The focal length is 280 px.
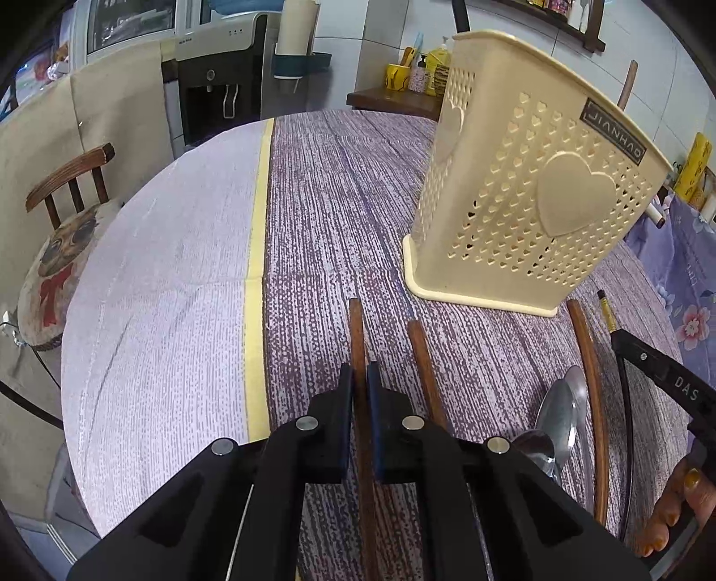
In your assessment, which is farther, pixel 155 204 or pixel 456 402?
pixel 155 204

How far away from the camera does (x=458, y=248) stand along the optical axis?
0.14 metres

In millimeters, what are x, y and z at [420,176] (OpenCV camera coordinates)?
(69, -139, 279)

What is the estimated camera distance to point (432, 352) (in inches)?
5.85

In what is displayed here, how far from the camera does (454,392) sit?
13.5 cm

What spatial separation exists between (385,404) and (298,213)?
0.17 meters

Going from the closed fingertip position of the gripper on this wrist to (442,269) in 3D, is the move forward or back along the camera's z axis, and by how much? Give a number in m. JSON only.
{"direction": "forward", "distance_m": 0.024}

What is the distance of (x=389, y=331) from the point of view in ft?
0.50

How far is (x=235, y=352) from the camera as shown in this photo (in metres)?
0.13

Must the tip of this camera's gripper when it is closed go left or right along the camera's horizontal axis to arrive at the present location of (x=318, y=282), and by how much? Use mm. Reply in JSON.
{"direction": "left", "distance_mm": 24}

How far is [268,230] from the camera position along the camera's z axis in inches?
7.52

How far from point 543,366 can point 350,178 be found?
235 millimetres

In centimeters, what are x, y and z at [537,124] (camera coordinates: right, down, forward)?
(7.2, -7.1, 7.6)

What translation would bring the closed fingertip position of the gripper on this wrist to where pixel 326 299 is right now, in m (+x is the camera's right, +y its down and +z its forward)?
(-0.019, -0.035, 0.030)

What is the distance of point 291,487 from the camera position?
0.05 metres

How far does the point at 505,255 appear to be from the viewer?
141 millimetres

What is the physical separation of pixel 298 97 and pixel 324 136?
1.780 feet

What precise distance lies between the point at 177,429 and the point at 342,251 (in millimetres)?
150

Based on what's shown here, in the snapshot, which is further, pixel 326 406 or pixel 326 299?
pixel 326 299

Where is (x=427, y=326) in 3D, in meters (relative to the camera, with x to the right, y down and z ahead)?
(0.040, 0.015, 0.159)

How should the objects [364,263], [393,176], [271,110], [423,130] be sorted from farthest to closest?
[271,110] > [423,130] > [393,176] > [364,263]

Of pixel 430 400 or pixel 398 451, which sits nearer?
pixel 398 451

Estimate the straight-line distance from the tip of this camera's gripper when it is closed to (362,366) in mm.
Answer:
6

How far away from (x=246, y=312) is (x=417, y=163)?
0.27 m

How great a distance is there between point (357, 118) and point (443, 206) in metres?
0.40

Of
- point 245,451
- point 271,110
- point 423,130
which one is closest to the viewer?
point 245,451

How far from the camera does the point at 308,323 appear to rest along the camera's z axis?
15.0cm
